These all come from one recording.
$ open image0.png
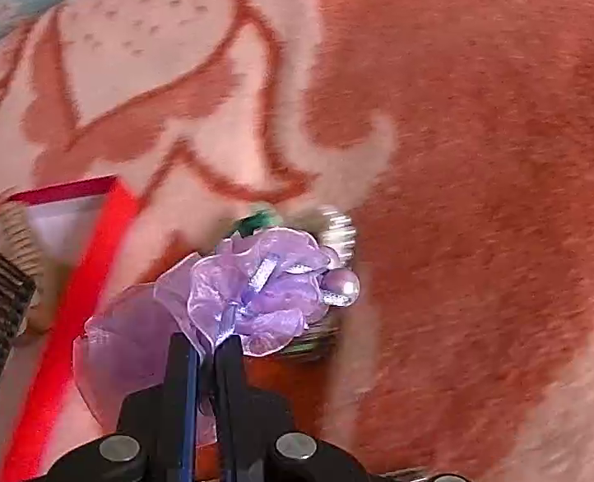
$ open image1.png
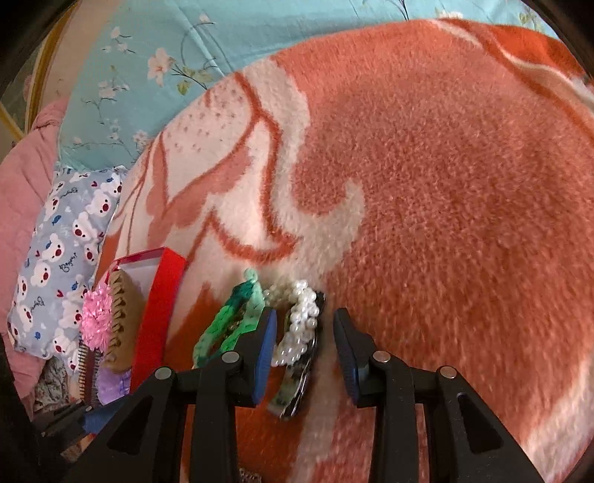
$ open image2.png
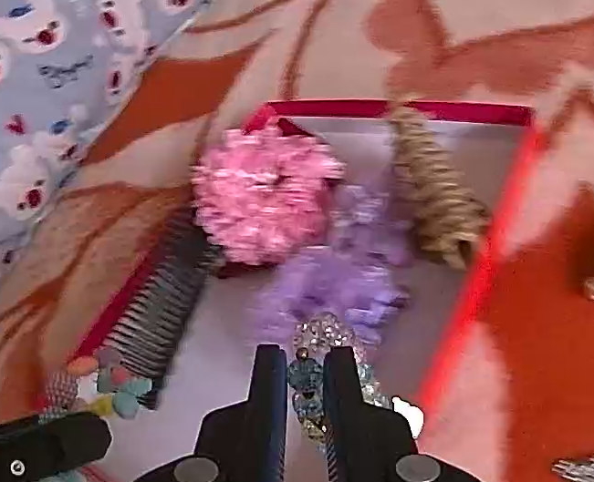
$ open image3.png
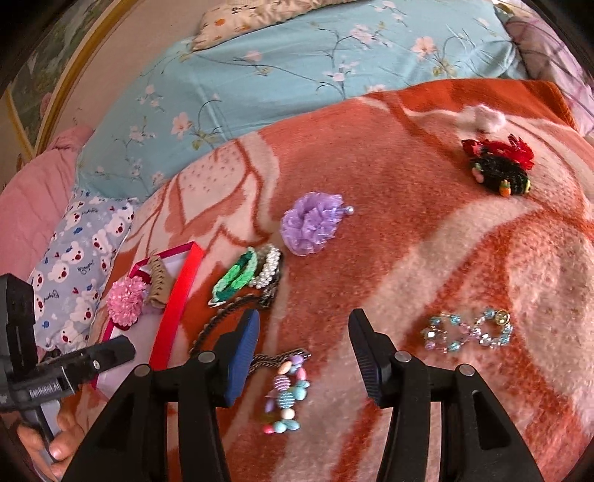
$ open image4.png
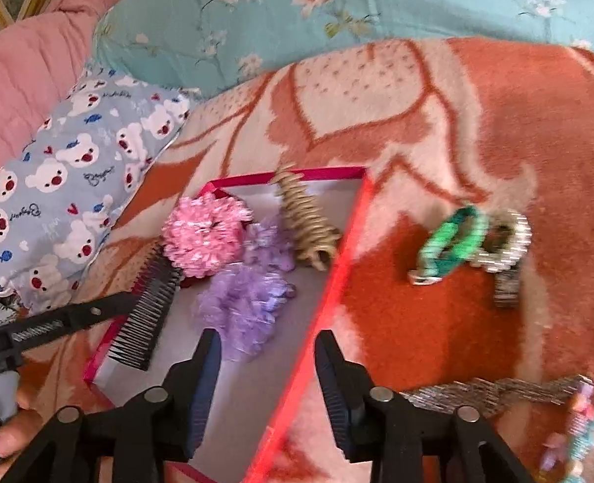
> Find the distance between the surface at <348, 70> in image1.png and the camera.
Around 18.1 centimetres
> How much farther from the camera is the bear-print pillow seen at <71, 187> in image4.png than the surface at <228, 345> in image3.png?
29.6 centimetres
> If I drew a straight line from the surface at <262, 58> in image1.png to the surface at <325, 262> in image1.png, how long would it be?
Around 25.6 centimetres
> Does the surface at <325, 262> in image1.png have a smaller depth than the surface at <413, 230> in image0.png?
Yes
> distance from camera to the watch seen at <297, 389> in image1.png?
Around 11.7 centimetres
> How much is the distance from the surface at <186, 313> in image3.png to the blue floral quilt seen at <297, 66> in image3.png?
Around 48.8 centimetres
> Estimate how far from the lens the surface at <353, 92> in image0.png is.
Around 32.2 centimetres
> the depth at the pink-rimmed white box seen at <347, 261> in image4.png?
Around 23.6 centimetres
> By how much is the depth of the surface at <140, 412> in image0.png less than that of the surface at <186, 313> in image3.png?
18.9 centimetres
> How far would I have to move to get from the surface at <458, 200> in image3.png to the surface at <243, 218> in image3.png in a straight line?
Around 31.2 centimetres
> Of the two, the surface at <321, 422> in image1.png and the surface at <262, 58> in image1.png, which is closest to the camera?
The surface at <321, 422> in image1.png
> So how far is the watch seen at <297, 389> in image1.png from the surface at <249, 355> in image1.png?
Around 5.5 centimetres
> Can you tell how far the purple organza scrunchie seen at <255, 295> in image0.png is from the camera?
Around 13.9 centimetres
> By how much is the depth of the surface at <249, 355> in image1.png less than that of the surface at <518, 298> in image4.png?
9.4 centimetres
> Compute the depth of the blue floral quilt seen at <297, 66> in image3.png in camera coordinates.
Around 34.8 centimetres
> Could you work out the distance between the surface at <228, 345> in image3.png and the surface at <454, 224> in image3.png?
Around 20.2 centimetres
